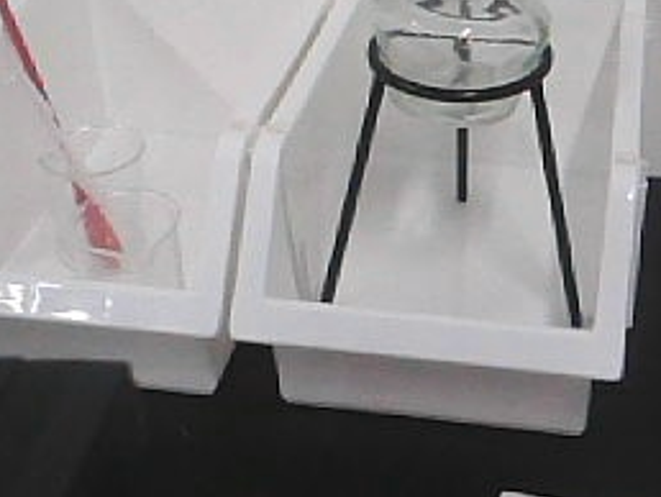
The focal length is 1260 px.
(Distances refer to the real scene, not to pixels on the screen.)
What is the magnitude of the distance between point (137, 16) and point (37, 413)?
0.609 m

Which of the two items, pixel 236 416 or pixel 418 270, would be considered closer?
pixel 236 416

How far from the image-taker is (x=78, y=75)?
27.00 inches

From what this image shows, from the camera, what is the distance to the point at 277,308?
509 millimetres

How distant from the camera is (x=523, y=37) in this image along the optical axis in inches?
20.39

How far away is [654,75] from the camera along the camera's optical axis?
66.3cm

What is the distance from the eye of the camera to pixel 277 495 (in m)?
0.520

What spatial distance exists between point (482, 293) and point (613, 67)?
0.126 metres

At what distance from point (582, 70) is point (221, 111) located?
204mm

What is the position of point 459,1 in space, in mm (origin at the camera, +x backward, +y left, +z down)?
(-518, -53, -103)

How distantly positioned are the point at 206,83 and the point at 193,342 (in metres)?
0.213

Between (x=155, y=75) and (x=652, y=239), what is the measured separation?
287 mm

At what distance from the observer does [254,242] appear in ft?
1.684

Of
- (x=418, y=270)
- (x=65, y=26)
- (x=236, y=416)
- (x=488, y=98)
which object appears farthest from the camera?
(x=65, y=26)

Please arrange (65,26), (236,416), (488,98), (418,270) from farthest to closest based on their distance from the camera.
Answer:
(65,26), (418,270), (236,416), (488,98)

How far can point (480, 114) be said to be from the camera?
20.80 inches

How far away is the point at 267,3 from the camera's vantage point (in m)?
0.677

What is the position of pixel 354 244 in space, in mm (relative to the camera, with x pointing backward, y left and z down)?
(-648, -13, -2)

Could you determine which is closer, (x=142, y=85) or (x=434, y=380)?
(x=434, y=380)

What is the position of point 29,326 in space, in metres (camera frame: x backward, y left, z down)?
(-0.554, 0.123, 0.031)

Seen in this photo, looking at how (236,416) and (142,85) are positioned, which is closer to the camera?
(236,416)

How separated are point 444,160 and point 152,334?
214 millimetres

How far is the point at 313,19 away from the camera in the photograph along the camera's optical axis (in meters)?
0.615
